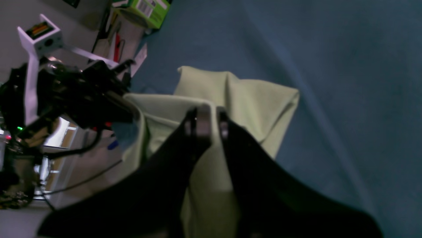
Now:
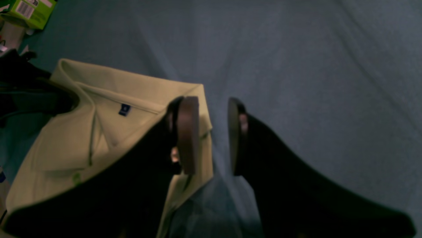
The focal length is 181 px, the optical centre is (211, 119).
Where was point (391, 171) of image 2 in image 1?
out of view
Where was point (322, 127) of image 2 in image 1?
out of view
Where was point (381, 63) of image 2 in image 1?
out of view
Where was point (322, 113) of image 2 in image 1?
out of view
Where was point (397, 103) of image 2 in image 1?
out of view
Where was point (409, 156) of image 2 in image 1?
out of view
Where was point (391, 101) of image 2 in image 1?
out of view
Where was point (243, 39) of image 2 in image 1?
out of view
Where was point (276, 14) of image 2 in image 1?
out of view
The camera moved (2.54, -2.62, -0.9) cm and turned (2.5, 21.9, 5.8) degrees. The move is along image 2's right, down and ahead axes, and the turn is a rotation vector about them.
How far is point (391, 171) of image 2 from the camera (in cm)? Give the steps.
Match in image 1: out of view, so can't triangulate
Depth by eye ≈ 10.8 cm
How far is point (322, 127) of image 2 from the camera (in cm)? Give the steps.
Match in image 1: out of view, so can't triangulate
Depth by eye ≈ 12.8 cm
